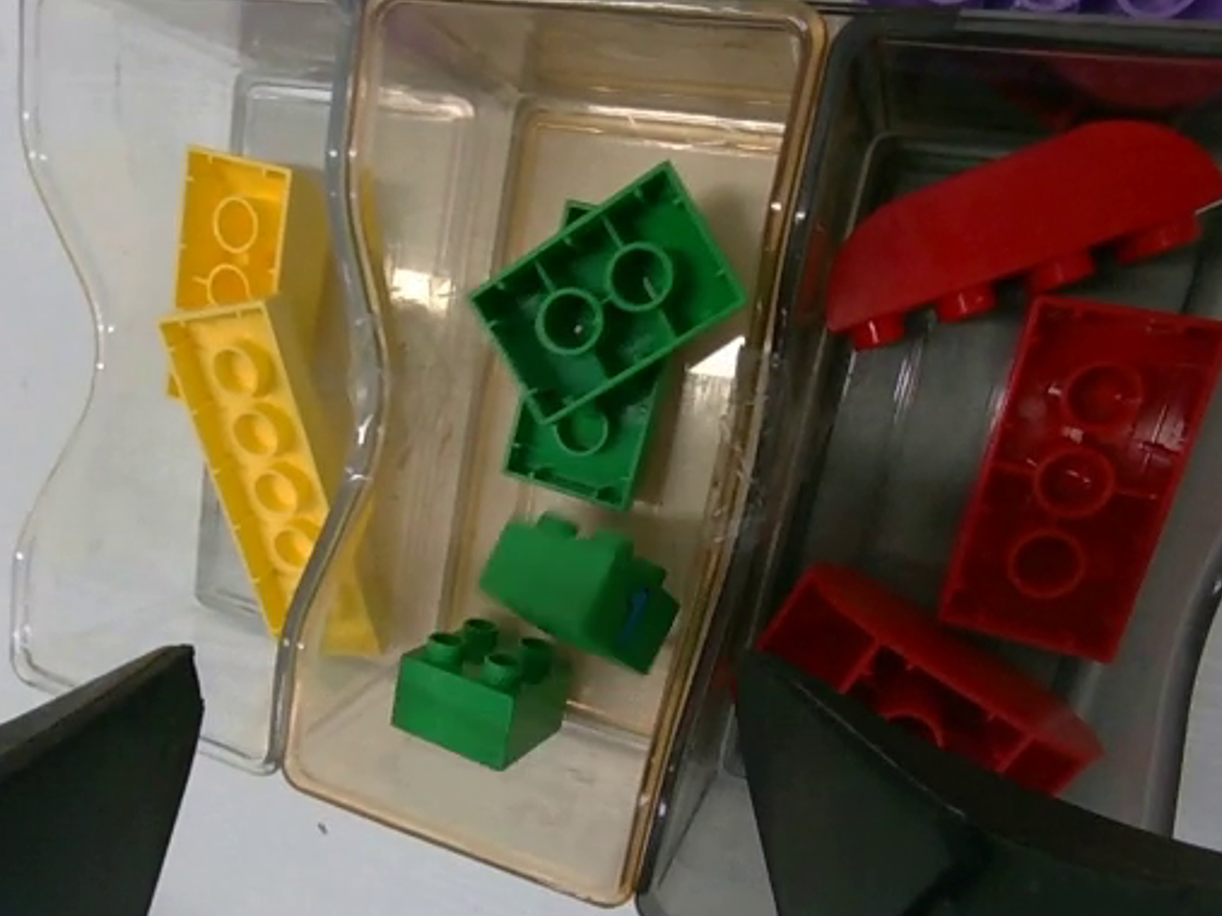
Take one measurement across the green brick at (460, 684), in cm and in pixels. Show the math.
Actual size ~ 4.2 cm
Edge pixels: (401, 665), (561, 718)
Size in the image = sqrt((561 - 401)**2 + (718 - 665)**2) = 169 px
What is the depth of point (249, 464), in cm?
24.0
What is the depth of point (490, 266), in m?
0.227
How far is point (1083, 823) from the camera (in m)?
0.082
